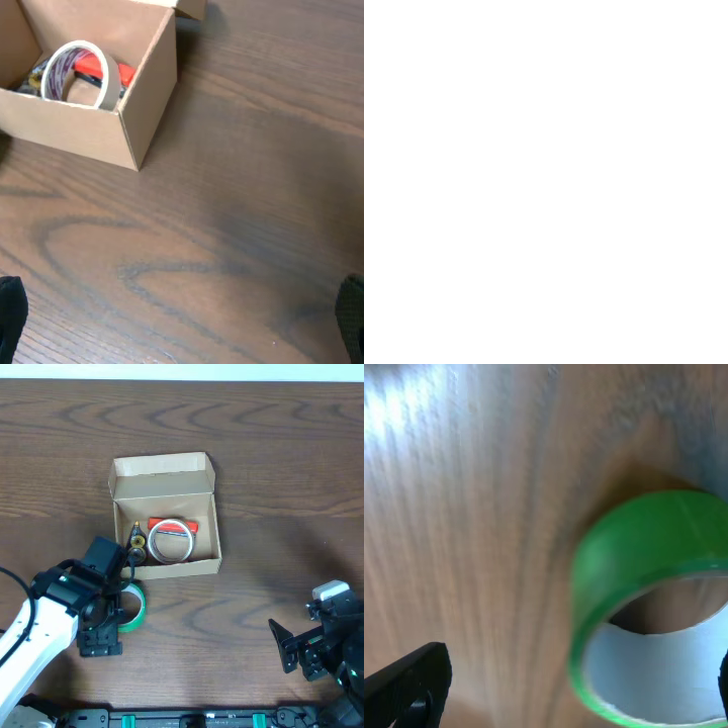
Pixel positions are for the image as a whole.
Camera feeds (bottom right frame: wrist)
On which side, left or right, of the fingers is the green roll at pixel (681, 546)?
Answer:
right
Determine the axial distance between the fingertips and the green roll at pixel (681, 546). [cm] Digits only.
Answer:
2.6
